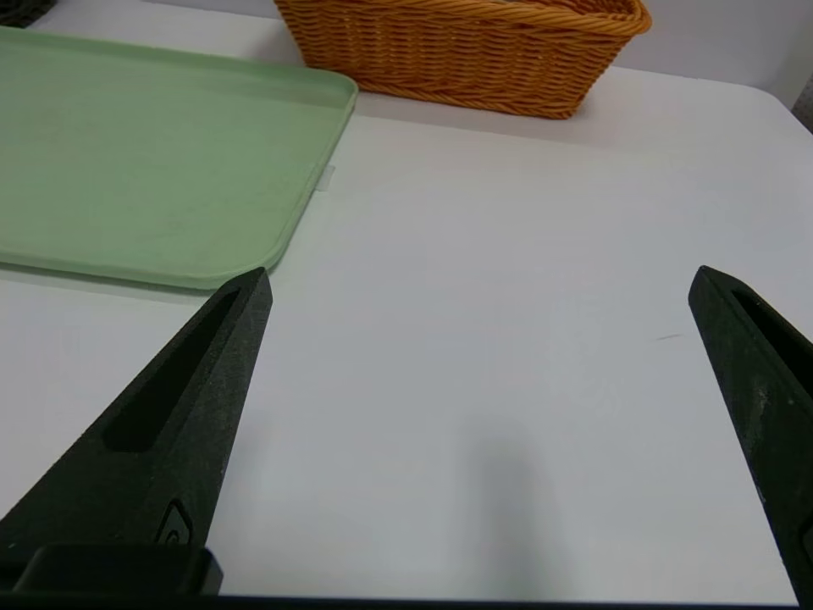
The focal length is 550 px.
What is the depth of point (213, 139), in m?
0.359
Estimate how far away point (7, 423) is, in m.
0.197
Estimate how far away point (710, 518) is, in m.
0.197
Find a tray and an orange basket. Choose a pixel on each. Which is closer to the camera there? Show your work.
Tray: pixel (112, 159), depth ≈ 32.9 cm
Orange basket: pixel (504, 56), depth ≈ 39.9 cm
Compare the depths: 32.9 < 39.9
Answer: tray
